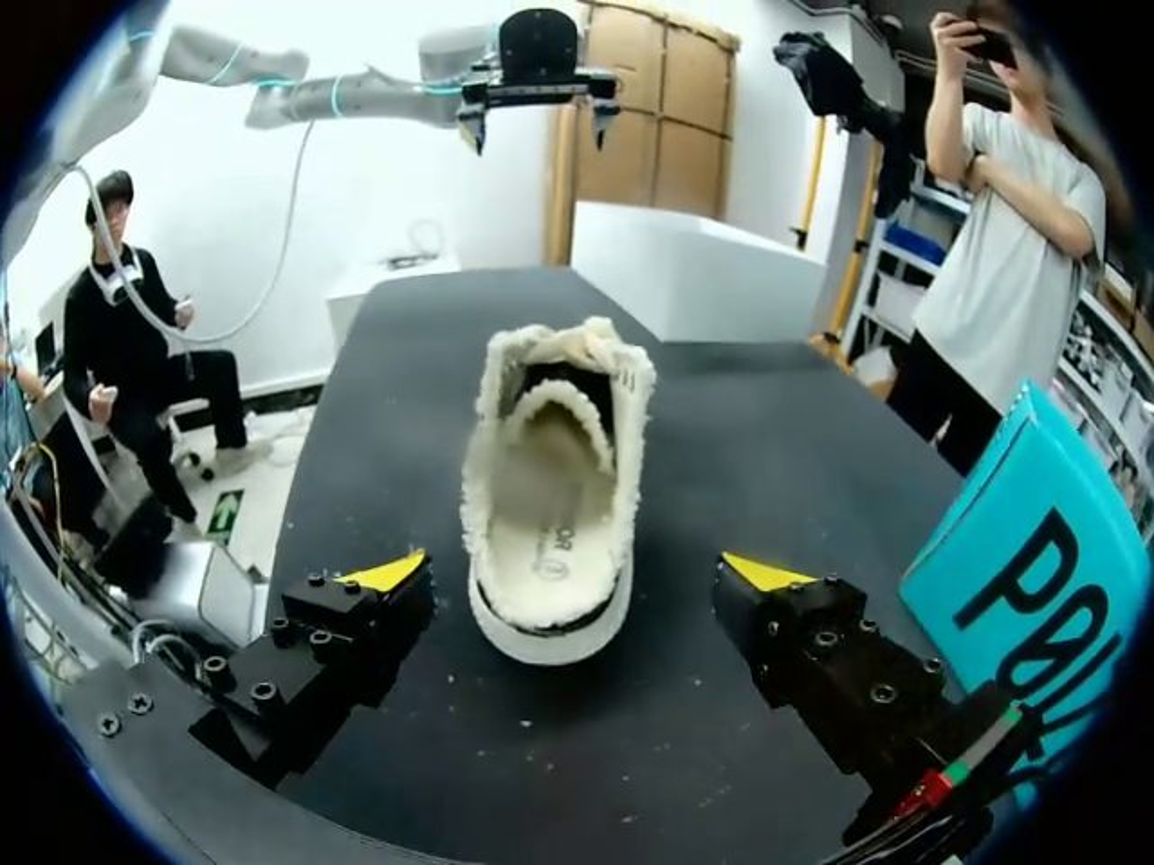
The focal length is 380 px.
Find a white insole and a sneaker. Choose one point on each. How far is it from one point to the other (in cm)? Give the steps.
White insole: at (550, 536), depth ≈ 18.1 cm
Sneaker: at (559, 617), depth ≈ 12.8 cm
Offset across the image ≈ 1.8 cm
Depth offset = 18.1 - 12.8 = 5.3 cm
Total distance = √(offset across the image² + depth offset²) = √(1.8² + 5.3²) = 5.6 cm
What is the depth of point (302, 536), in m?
0.186
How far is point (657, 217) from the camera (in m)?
0.664
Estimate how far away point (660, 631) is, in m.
0.170
